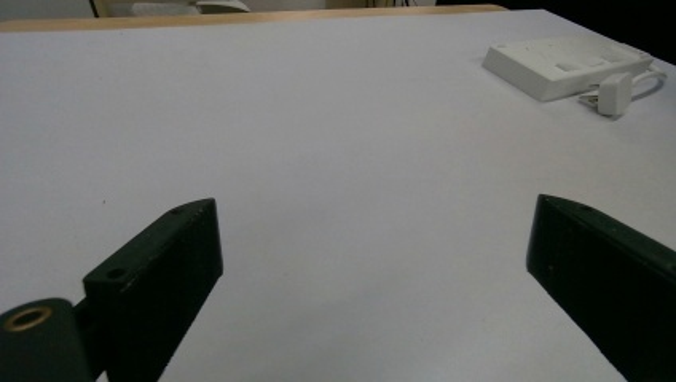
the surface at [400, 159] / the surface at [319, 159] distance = 6.0cm
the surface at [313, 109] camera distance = 29.1cm
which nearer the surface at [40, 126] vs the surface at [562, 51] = the surface at [40, 126]
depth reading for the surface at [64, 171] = 20.9cm
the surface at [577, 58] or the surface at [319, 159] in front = the surface at [319, 159]
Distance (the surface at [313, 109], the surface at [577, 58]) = 32.6cm
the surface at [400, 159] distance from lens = 25.6cm
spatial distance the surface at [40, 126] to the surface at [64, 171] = 5.7cm
